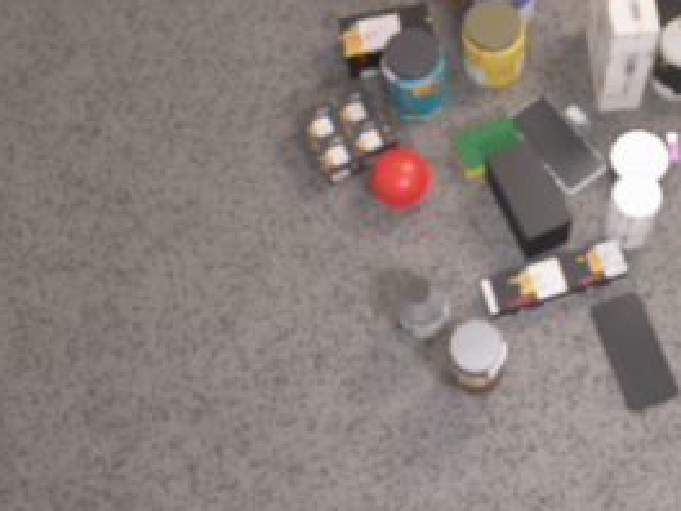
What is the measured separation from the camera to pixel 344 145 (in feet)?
4.636

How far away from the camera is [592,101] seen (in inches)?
56.55

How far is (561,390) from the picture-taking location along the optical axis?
4.297 feet

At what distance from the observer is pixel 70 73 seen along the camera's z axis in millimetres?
1571

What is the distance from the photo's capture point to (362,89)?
1.439 metres

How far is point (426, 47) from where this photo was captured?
1355 mm

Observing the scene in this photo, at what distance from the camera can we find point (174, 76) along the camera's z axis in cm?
154.6

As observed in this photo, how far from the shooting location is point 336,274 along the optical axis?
1407 millimetres

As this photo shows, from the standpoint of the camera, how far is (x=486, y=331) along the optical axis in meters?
1.218
